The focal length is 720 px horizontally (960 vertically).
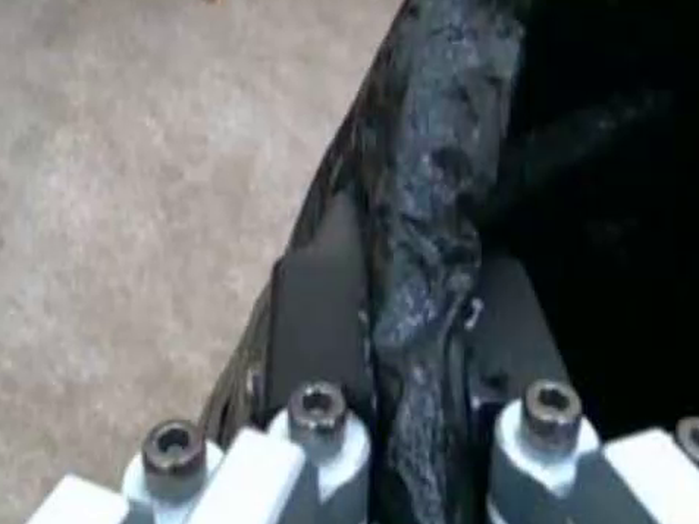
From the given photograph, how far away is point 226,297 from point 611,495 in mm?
591

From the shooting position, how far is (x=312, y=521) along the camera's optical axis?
0.275 ft

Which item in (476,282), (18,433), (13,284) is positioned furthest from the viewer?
(13,284)

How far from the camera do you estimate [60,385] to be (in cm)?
52.4

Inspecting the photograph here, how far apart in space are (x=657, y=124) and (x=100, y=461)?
42.5cm

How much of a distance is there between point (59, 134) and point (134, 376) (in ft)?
0.759

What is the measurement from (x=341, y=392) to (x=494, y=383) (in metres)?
0.021

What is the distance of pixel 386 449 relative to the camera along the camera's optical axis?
9.3 centimetres

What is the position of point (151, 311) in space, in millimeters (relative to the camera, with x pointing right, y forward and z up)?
(-167, 604, -32)

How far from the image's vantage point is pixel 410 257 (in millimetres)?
105

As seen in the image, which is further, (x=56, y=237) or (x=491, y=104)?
(x=56, y=237)

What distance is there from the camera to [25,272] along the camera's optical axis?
56.9cm

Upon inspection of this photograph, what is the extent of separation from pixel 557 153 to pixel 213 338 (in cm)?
46.9

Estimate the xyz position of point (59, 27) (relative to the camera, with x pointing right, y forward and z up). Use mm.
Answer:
(-323, 786, 196)

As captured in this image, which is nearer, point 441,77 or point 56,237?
point 441,77

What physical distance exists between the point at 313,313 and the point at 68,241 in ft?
1.818

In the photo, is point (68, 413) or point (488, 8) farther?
point (68, 413)

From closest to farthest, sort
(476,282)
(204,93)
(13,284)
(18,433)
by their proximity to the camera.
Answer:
(476,282)
(18,433)
(13,284)
(204,93)

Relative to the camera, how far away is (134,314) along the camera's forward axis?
593 millimetres

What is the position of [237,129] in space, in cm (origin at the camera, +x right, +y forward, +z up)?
(-12.8, 81.2, 11.2)

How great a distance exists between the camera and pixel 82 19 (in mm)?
815

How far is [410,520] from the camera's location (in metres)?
0.089

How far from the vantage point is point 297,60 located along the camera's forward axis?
0.964m
